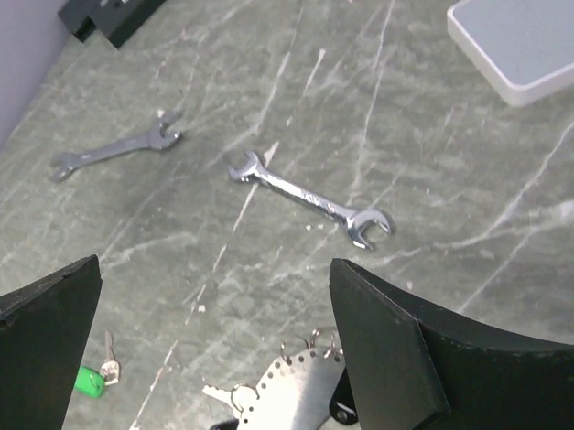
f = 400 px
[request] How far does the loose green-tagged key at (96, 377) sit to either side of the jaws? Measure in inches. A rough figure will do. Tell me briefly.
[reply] 5 inches left, approximately.
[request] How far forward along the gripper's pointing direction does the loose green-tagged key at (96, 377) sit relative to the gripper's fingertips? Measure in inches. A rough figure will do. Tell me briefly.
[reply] Approximately 2 inches.
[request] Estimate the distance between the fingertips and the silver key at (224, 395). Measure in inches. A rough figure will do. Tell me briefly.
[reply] 9 inches in a straight line.
